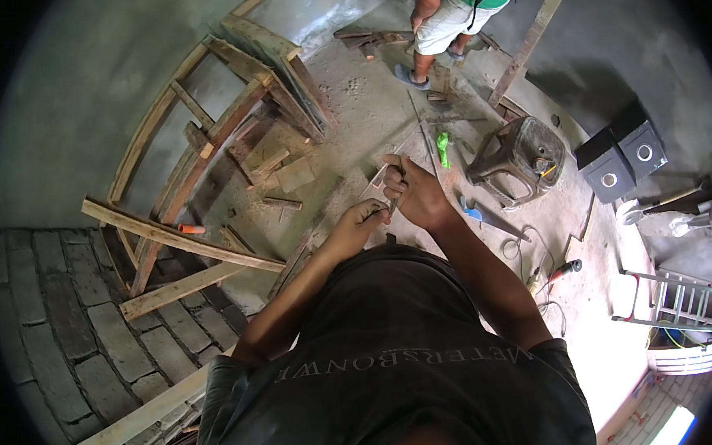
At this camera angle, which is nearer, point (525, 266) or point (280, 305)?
point (280, 305)

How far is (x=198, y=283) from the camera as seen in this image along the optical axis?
3.613ft

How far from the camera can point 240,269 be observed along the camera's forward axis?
1.438 m

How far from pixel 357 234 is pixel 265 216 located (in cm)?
120.4

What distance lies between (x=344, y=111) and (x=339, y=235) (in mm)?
1241

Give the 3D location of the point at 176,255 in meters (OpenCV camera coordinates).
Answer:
(-1.278, 0.229, 1.424)

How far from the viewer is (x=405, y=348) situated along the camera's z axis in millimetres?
242

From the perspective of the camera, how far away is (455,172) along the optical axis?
1.331 meters

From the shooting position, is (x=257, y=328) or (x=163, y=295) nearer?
(x=257, y=328)

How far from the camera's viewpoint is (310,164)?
1447 millimetres

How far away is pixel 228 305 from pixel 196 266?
0.335m

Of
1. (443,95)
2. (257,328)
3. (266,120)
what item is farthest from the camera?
(266,120)

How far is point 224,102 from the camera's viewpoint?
1.143m

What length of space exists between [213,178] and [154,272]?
0.751 m

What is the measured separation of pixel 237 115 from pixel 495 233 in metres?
1.416

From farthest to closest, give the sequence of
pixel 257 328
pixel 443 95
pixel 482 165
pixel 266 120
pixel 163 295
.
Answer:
pixel 266 120, pixel 443 95, pixel 482 165, pixel 163 295, pixel 257 328

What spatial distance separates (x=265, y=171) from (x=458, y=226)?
133.0cm

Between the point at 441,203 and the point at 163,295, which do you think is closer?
the point at 441,203

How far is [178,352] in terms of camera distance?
0.831 metres

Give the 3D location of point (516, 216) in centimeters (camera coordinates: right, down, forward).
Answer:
(96.3, -4.0, 127.1)

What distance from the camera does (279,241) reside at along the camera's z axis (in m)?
1.472

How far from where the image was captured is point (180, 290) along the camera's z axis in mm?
1002

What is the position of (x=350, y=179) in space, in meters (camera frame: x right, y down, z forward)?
(-0.029, -0.243, 1.414)
